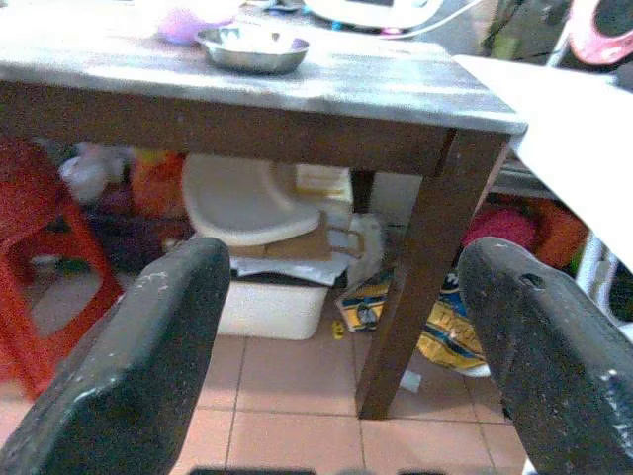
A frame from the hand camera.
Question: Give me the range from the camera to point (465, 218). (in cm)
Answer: Approximately 53.9 cm.

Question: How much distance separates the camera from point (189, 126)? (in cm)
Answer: About 45.0 cm from the camera.

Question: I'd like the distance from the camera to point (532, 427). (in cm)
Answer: Looks like 7.2 cm.

